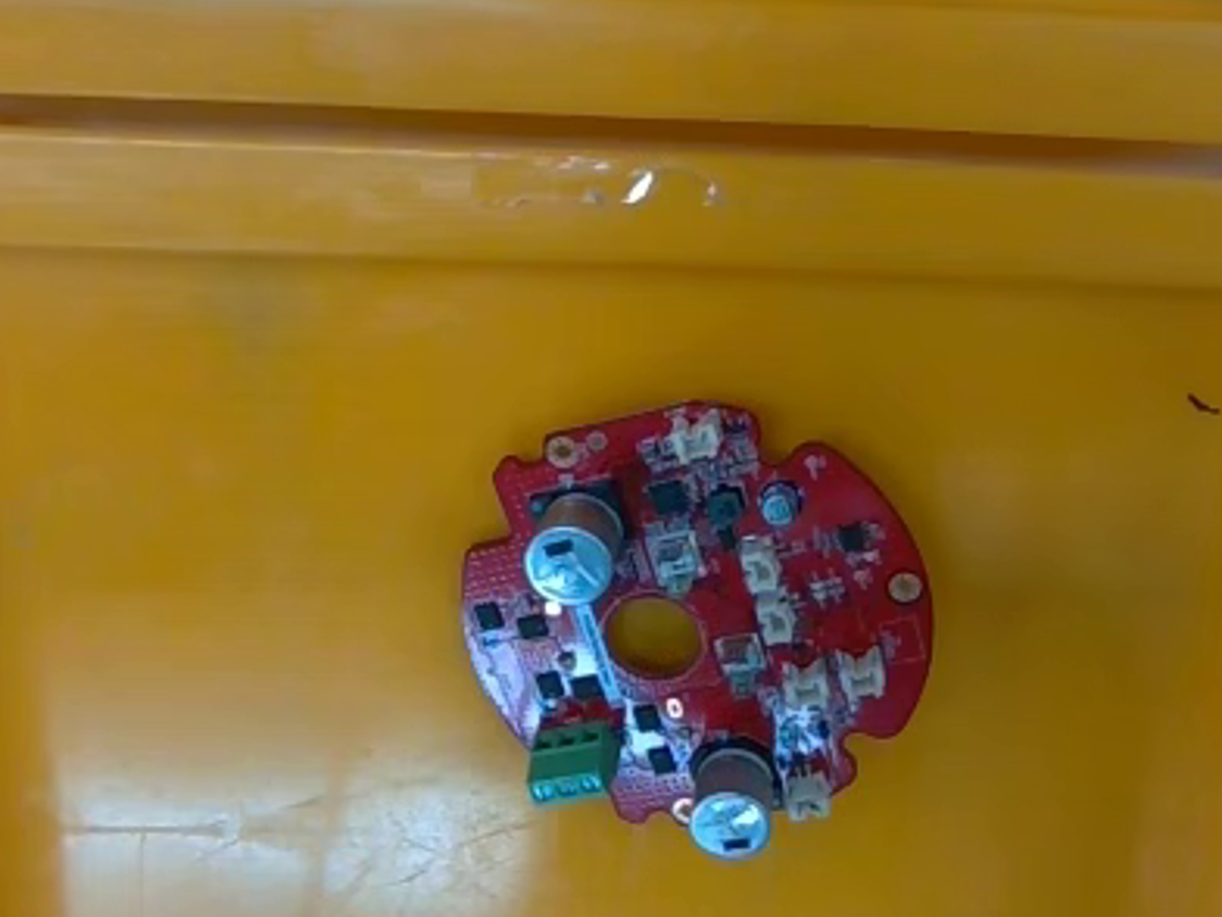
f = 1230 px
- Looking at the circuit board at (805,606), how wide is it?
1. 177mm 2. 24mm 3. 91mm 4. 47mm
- 3
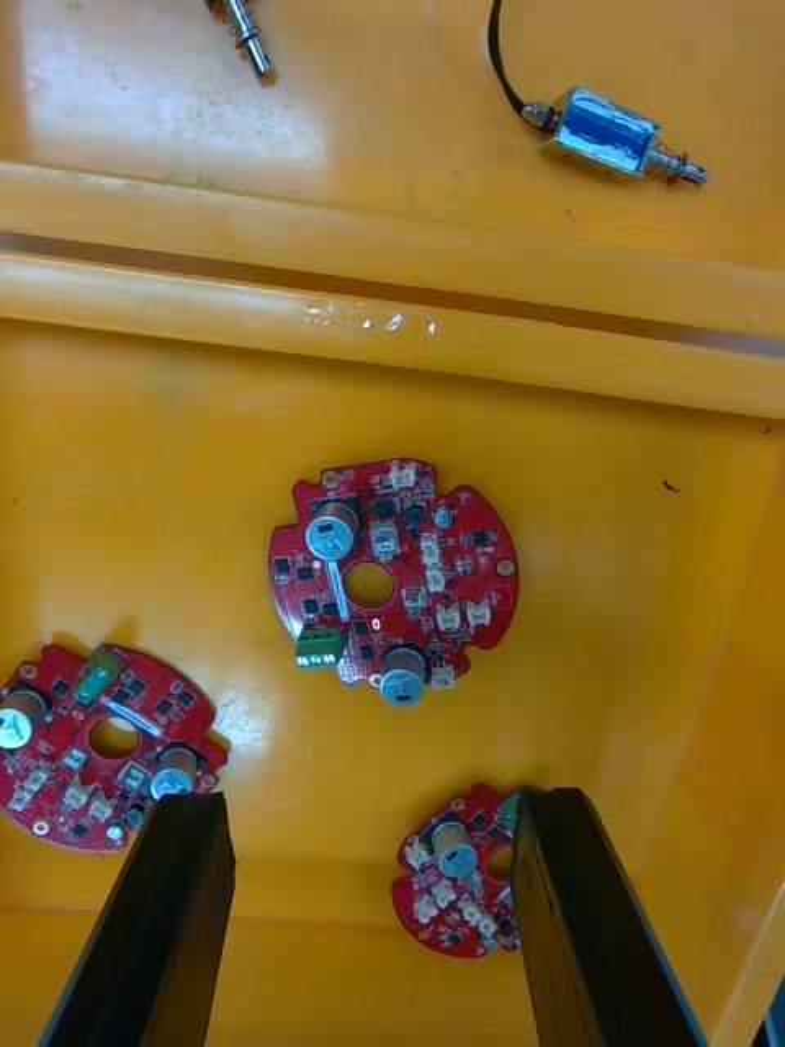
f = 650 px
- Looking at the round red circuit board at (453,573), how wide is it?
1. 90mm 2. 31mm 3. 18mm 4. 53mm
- 1
